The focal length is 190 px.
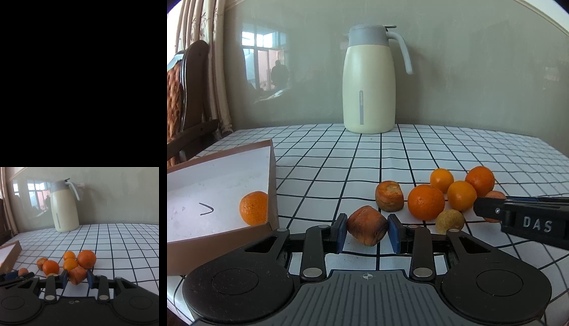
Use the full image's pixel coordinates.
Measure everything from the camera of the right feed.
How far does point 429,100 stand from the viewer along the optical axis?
51.7cm

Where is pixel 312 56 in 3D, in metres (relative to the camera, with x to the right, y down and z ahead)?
(-0.170, -0.359, 0.476)

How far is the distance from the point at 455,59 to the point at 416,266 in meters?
0.593

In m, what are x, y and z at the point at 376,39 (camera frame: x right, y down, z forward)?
(0.020, -0.301, 0.345)

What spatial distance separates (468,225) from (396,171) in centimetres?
14.1

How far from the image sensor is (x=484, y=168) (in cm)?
20.2

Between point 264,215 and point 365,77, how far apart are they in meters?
0.349

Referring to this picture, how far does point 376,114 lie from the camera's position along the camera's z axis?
0.417 metres

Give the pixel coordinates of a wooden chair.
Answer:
(189, 100)

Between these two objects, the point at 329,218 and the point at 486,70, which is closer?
the point at 329,218

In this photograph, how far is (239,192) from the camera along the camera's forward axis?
22.5 centimetres

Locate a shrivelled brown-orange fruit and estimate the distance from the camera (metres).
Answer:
(367, 228), 0.132 metres

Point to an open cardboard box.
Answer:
(272, 175)

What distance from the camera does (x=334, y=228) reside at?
0.107 m

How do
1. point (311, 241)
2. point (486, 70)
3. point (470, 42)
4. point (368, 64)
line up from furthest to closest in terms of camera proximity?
1. point (486, 70)
2. point (470, 42)
3. point (368, 64)
4. point (311, 241)

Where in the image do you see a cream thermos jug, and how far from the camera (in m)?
(369,82), 0.384 m

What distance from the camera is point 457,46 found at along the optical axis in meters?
0.423

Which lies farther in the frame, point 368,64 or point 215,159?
point 368,64

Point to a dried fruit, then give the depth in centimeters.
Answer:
[389, 195], 19.6 centimeters

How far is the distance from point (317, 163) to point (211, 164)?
200 mm

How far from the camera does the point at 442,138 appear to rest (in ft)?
1.359

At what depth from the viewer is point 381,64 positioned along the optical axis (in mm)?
371
